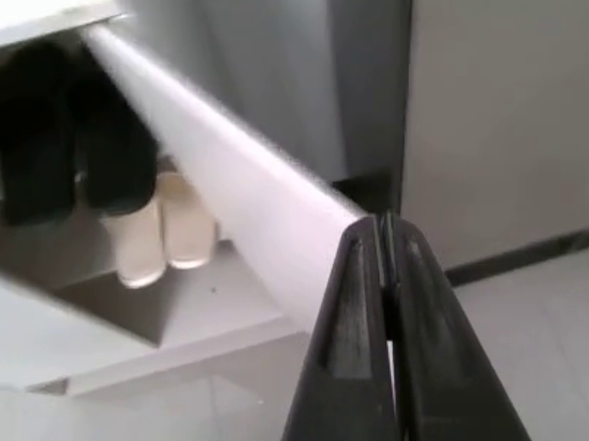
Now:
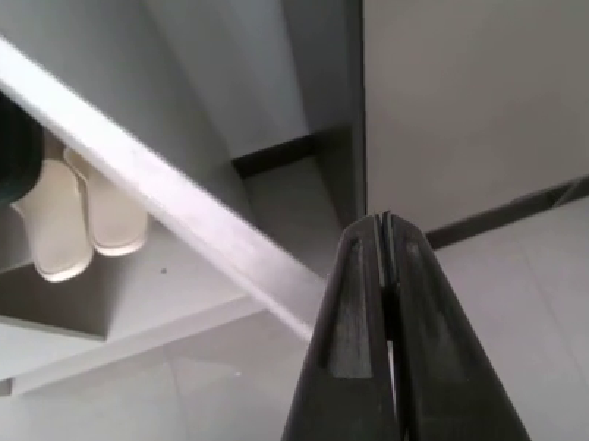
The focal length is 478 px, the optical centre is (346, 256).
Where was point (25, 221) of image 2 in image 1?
[113, 237]
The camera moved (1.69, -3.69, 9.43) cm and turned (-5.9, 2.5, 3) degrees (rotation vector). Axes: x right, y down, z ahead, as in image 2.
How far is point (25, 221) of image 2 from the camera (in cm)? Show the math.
In image 1: (113, 237)
Lens distortion: small
Corrected for the turn = (113, 237) rotated by (5.9, -2.5, -3) degrees = (83, 200)
Disparity in x = 83 - 25 = 58 px
Pixels from centre = 83 - 346 = -263 px
Depth = (focal length × move right - pixels from centre × move ahead) / disparity = (478 × 1.69 - (-263) × 9.43) / 58 = (807.82 - (-2480.09)) / 58 = 3287.91 / 58 = 56.7 cm
